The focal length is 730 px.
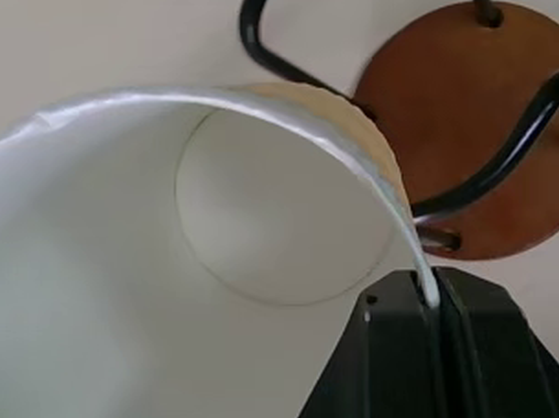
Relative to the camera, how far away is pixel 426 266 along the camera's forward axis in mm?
86

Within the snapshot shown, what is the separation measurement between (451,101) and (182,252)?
0.540ft

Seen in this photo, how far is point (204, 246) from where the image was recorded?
0.174 meters

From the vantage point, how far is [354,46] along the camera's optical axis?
0.317 metres

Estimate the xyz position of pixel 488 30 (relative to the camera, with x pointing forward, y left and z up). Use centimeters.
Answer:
(29.1, -8.5, 7.3)

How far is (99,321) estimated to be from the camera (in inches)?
5.22

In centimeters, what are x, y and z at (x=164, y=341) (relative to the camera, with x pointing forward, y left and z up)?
(14.7, 2.3, -2.7)

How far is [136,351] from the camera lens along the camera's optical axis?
13.8cm

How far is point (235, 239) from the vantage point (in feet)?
0.569

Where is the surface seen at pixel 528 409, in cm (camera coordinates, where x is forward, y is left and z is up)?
(6.4, -2.3, -1.8)

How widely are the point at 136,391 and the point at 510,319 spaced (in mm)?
77

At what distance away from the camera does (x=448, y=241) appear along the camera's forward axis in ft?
0.973

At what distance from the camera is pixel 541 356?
6.9 cm

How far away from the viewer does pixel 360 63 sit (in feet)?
1.034
